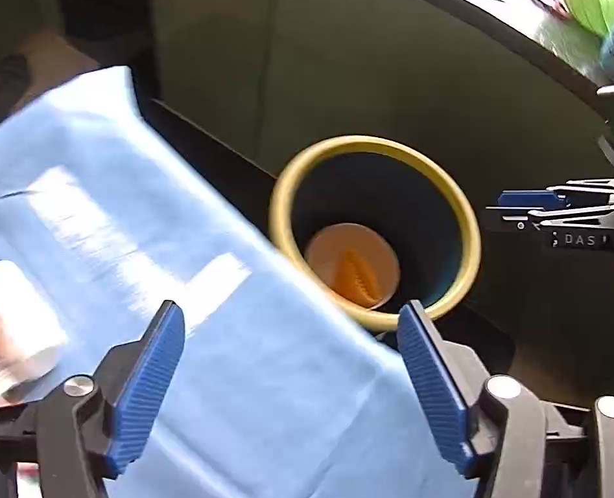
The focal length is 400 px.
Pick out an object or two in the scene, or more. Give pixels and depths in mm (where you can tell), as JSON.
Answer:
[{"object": "orange foam net", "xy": [356, 274]}, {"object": "yellow-rimmed blue bin", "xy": [449, 199], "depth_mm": 457}, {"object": "white bottle", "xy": [17, 318], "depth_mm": 216}, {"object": "blue tablecloth", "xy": [228, 399], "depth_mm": 265}]

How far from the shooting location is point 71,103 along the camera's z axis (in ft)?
1.102

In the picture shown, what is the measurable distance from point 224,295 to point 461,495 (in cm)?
25.0

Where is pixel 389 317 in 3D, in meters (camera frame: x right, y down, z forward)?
(0.077, 0.065, 0.364)

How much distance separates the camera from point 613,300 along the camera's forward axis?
72.7 centimetres

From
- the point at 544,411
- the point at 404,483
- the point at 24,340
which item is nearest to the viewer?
the point at 544,411

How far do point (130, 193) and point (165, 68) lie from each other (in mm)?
910

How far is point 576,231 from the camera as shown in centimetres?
20.6

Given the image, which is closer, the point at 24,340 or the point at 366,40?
the point at 24,340

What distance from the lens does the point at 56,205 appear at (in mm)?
300

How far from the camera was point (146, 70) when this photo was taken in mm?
1105

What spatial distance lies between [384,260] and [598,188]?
336 mm

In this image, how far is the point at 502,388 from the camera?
0.075 m

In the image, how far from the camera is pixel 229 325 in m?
0.290

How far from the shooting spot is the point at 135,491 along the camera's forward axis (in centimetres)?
22.0

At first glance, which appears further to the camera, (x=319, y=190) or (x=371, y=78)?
(x=371, y=78)

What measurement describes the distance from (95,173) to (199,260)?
13.1cm

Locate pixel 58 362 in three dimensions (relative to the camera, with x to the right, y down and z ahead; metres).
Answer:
(-0.183, 0.090, 0.248)
